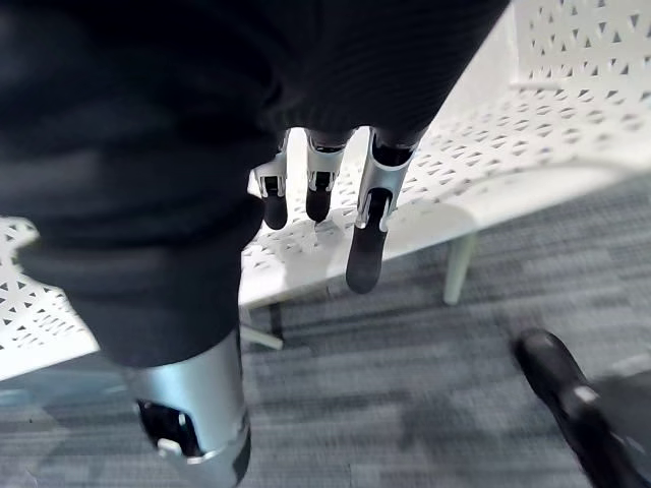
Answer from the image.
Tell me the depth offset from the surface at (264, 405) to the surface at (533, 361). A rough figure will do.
around -139 mm
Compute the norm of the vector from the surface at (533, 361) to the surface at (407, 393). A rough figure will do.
around 205 mm
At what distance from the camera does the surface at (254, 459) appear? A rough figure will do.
around 583 mm
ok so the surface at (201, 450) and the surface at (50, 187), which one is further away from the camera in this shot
the surface at (201, 450)
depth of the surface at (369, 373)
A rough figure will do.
around 568 mm
